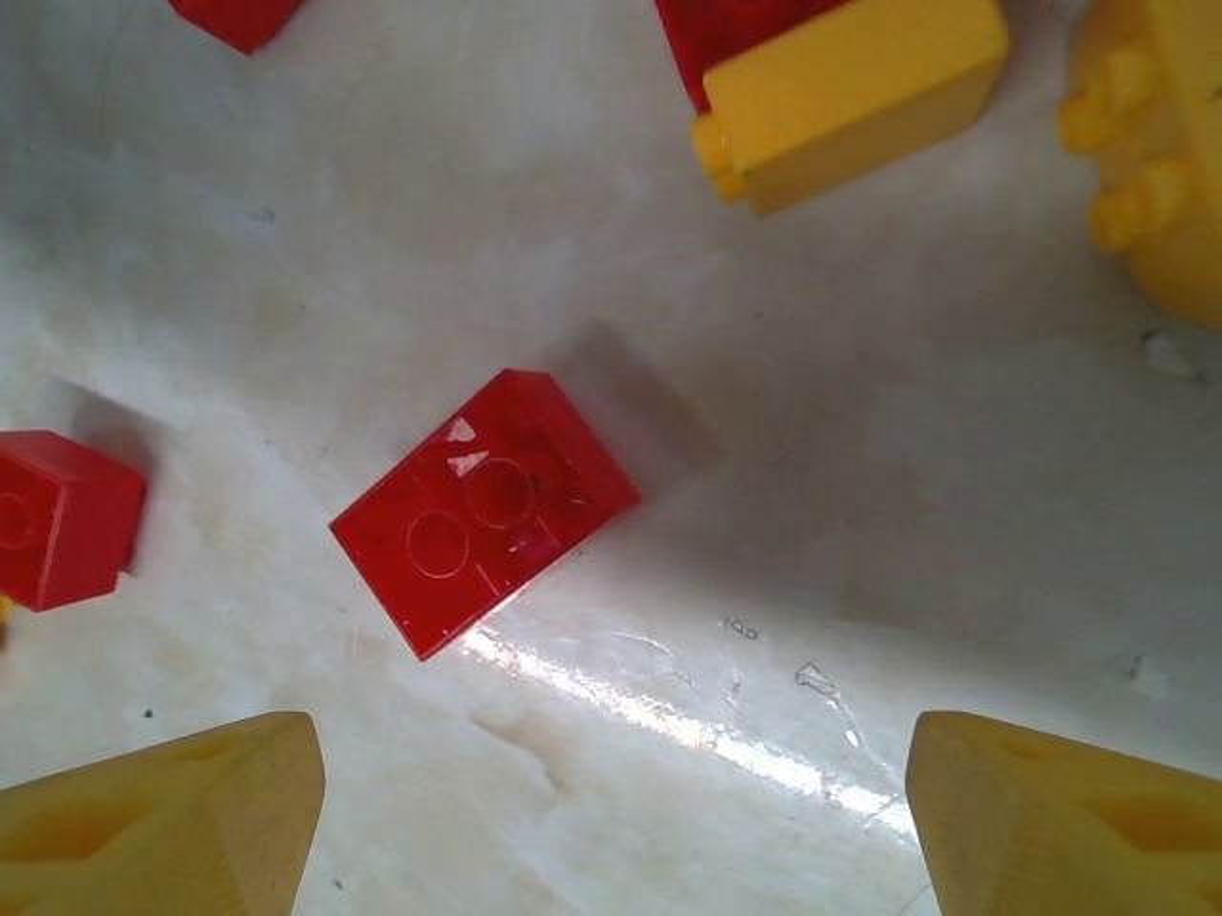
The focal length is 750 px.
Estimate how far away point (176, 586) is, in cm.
18.3
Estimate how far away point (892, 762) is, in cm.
13.9
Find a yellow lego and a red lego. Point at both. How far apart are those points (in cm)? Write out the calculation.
Yellow lego: at (875, 81), depth: about 10.2 cm
Red lego: at (510, 485), depth: about 13.3 cm
Offset across the image: about 7.8 cm
Depth offset = 13.3 - 10.2 = 3.1 cm
Straight-line distance = sqrt(offset across the image^2 + depth offset^2) = sqrt(7.8^2 + 3.1^2) = 8.4 cm
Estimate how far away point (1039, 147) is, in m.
0.124
